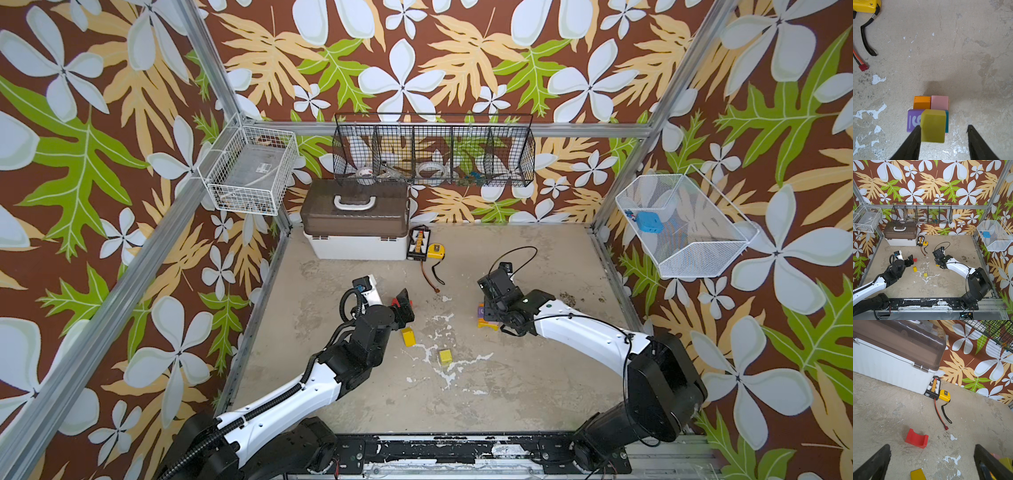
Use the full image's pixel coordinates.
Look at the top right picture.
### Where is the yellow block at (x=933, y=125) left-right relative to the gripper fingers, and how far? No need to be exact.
1 cm to the left

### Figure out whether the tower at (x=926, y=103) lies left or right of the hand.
Left

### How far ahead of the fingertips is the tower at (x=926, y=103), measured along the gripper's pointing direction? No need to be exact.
6 cm

